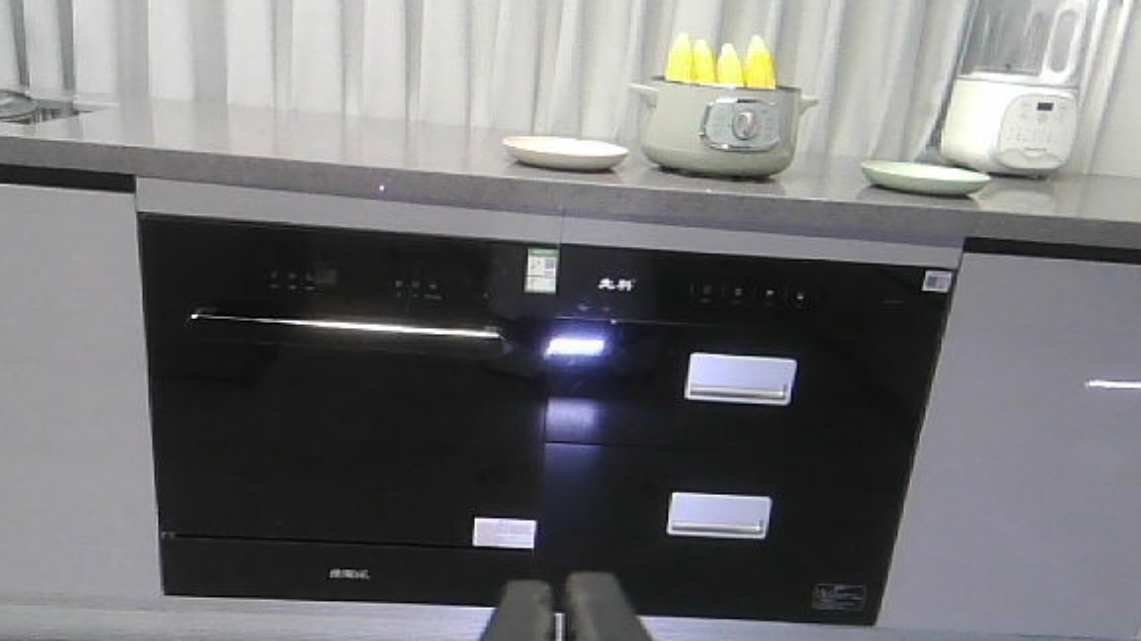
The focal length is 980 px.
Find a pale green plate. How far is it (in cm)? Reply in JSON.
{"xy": [924, 175], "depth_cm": 159.8}
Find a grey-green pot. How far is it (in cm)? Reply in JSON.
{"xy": [720, 131], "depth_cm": 145.1}
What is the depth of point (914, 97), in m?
1.975
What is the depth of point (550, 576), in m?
1.612
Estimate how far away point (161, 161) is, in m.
1.335
